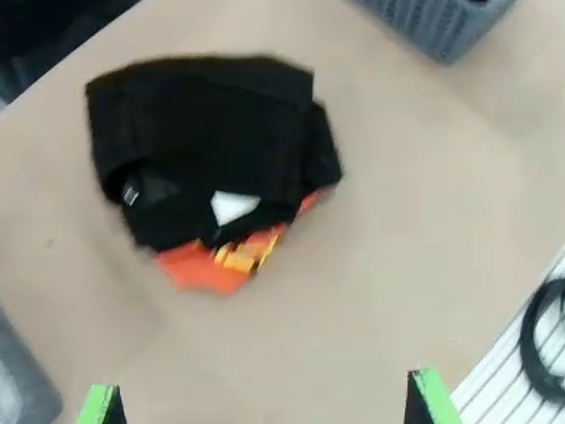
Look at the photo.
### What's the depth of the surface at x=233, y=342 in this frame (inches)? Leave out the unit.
20.2

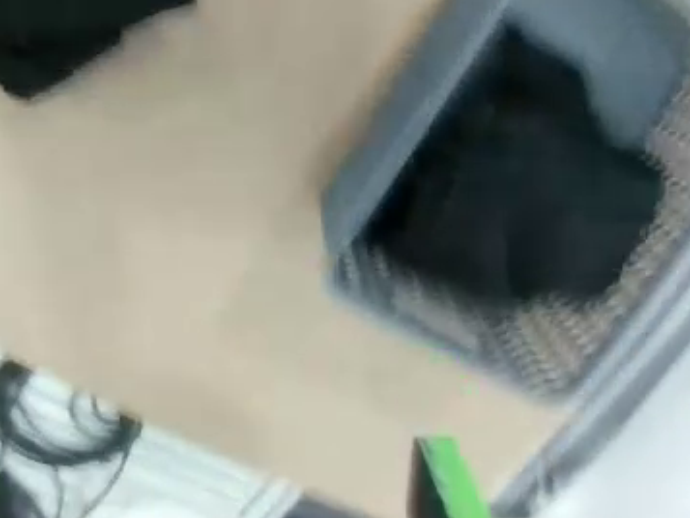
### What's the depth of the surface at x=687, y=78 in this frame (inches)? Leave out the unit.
20.7

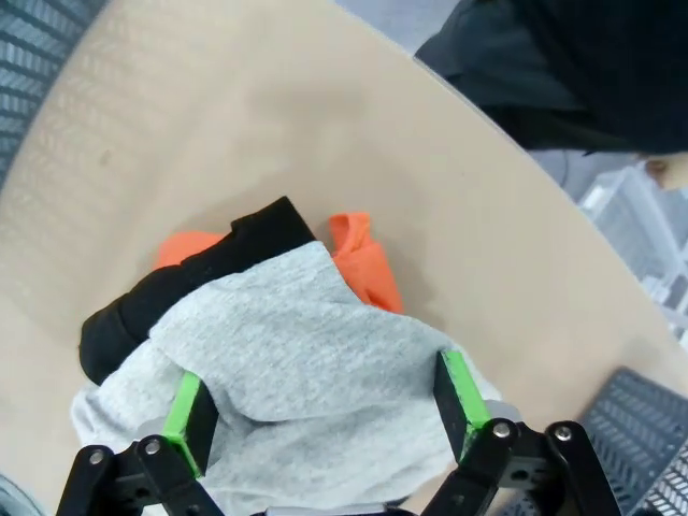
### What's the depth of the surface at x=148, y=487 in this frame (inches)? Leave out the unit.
3.2

